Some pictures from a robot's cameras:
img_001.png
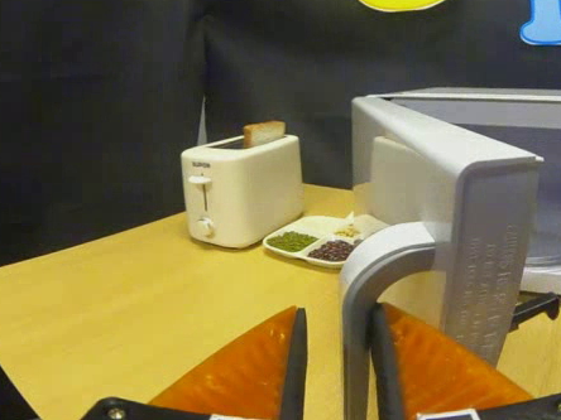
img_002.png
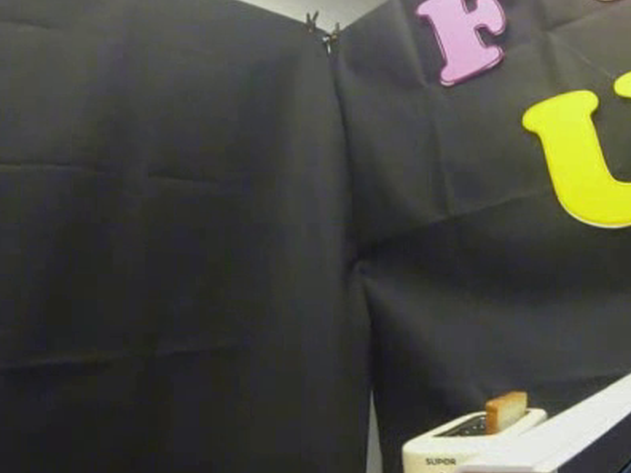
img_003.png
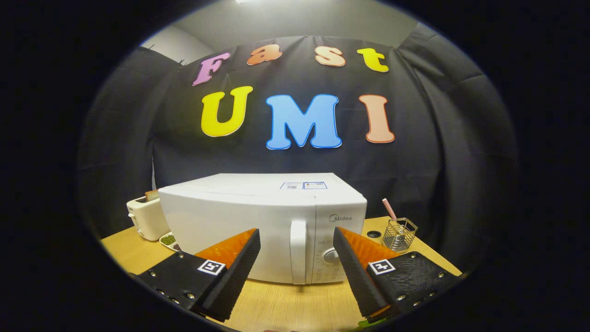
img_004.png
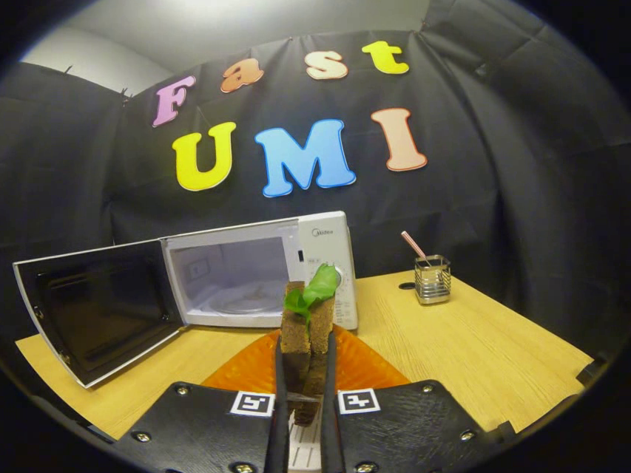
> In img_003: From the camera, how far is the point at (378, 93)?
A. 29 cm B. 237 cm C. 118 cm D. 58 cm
D
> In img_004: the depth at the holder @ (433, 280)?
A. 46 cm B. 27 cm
A
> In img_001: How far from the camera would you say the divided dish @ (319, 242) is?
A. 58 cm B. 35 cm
A
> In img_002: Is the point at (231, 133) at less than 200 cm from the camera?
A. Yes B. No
A
